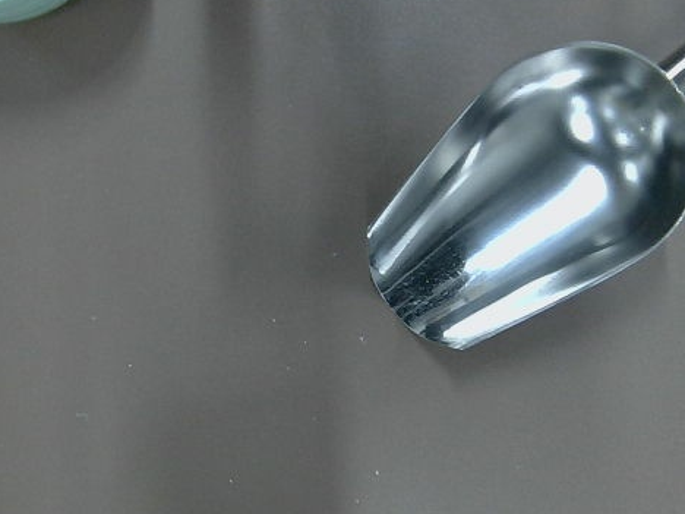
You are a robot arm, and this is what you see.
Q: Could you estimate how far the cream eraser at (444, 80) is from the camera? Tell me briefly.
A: This photo doesn't show any cream eraser.
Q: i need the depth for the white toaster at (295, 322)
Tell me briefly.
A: The camera can't see the white toaster from here.
